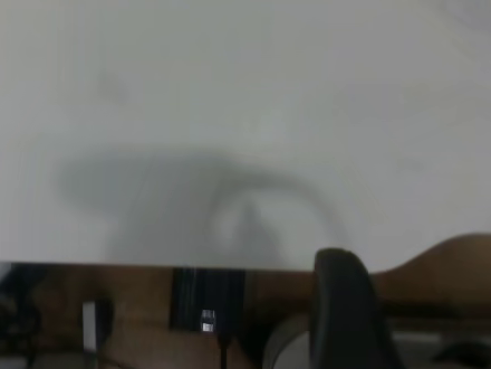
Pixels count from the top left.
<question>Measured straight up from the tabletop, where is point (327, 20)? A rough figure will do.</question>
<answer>0cm</answer>
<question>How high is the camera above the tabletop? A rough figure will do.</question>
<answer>38cm</answer>
